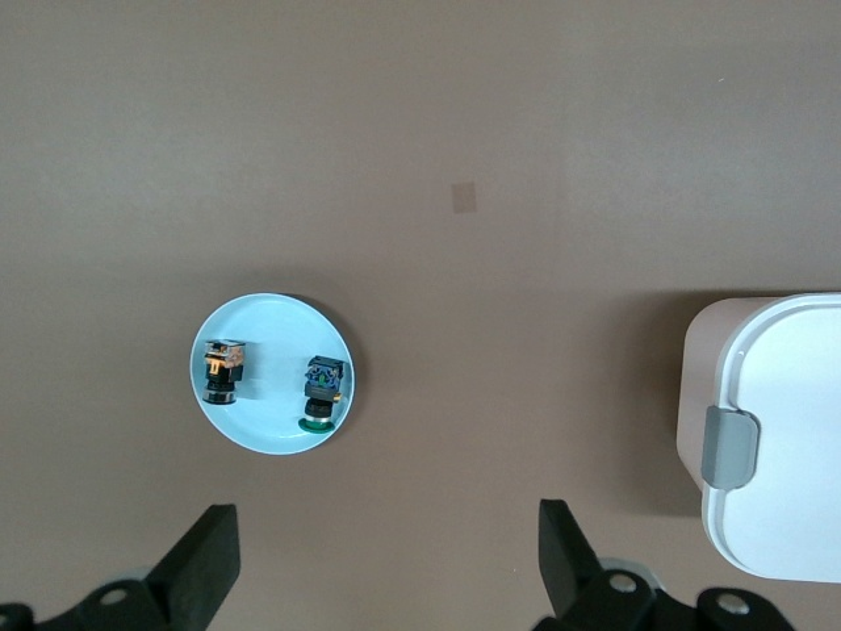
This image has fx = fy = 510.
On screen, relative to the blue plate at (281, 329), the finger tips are lower.
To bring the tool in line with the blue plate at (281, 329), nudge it left.
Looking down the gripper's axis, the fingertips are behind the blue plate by 15.4 in.
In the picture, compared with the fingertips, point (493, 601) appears lower.
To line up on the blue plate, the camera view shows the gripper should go up.
